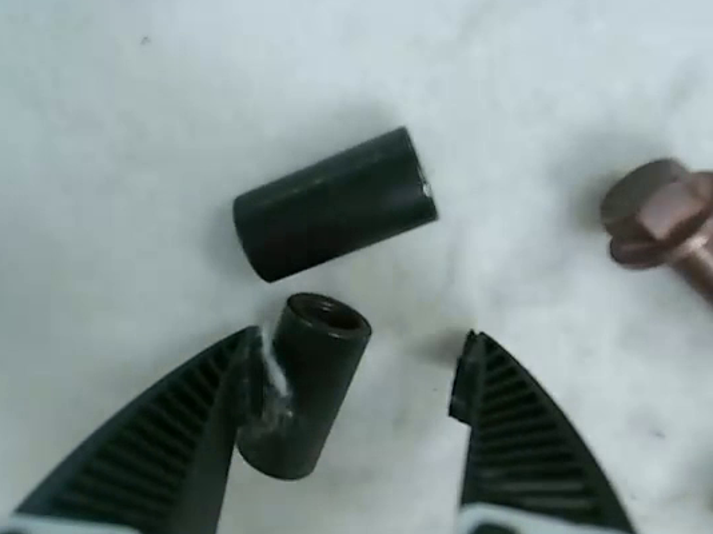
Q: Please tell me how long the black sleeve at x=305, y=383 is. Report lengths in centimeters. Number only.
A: 4.2
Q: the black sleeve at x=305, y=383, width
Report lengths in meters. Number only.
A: 0.018
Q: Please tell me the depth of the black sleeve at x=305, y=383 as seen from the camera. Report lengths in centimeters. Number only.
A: 12.7
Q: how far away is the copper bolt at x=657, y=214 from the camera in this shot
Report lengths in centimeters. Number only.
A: 11.9
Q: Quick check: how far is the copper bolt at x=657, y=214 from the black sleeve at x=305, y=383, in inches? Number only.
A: 3.1
